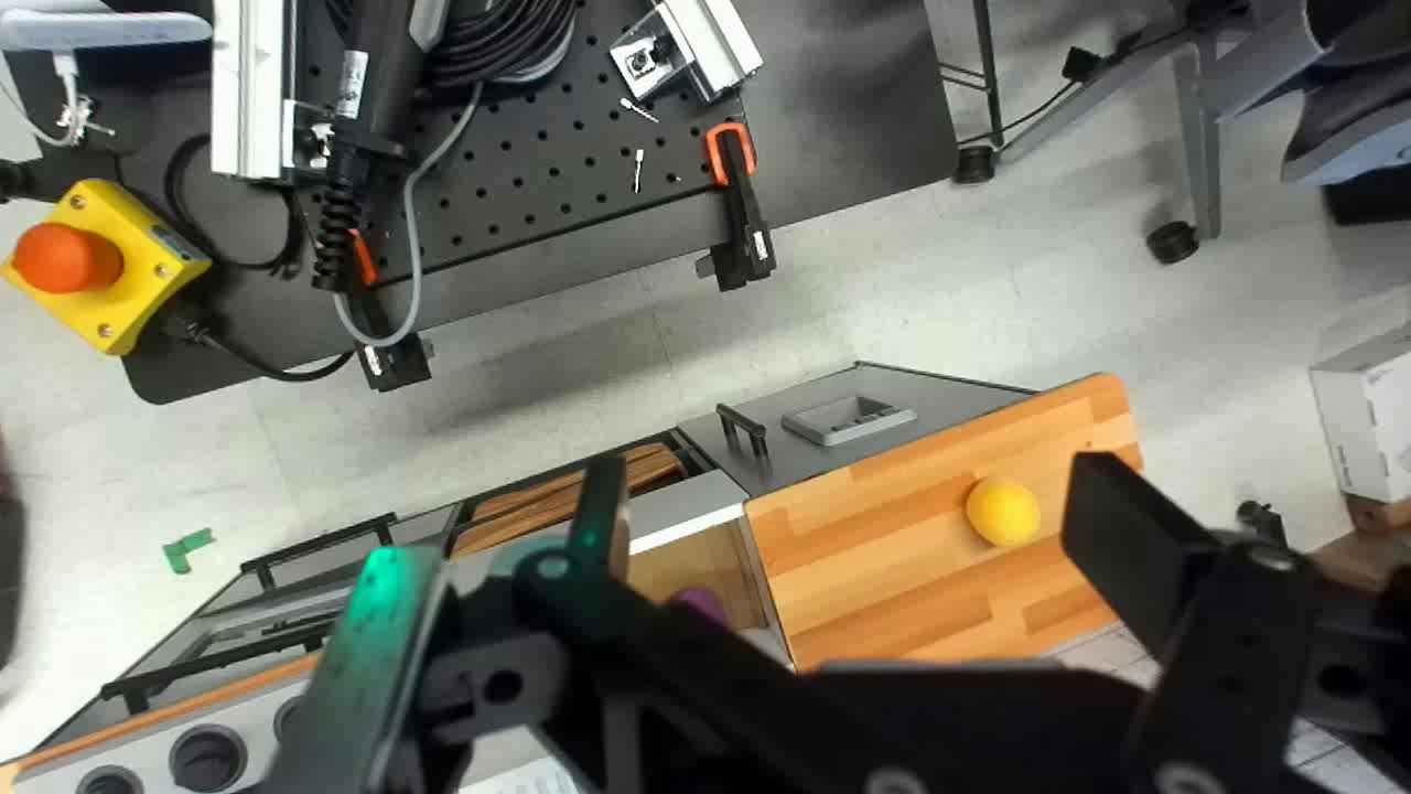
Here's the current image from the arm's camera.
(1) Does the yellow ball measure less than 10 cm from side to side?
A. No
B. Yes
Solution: B. Yes
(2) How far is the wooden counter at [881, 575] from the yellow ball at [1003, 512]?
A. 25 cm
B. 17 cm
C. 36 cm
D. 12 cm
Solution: D. 12 cm
